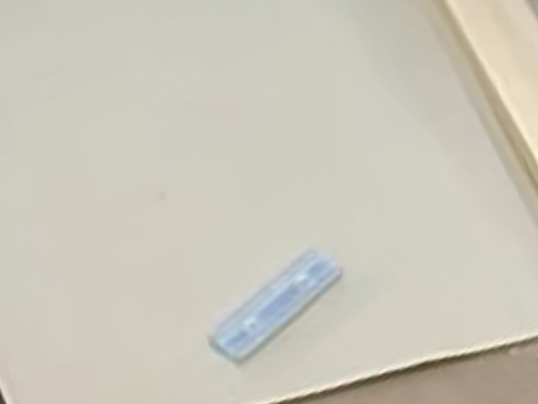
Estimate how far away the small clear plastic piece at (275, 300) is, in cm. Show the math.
Edges: (219, 353), (331, 257)
Real size ≈ 6.5 cm
Size in the image = √((331 − 219)² + (353 − 257)²) = 148 px
Focal length ≈ 1300 px
Distance from the camera = focal length × real size ÷ size in the image = 1300 × 6.5 ÷ 148 = 57.1 cm
